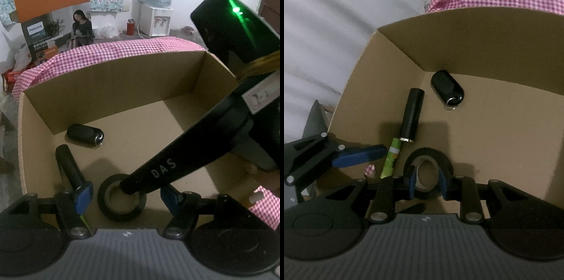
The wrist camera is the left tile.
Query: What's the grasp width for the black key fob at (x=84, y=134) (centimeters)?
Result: 3.1 centimeters.
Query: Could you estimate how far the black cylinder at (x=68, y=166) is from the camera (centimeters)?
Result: 22.2 centimeters.
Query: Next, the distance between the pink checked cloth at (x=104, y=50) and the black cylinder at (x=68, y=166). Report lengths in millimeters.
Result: 332 millimeters.
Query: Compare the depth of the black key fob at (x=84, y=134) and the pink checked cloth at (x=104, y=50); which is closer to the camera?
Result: The black key fob.
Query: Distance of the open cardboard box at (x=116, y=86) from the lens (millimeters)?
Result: 247 millimeters.
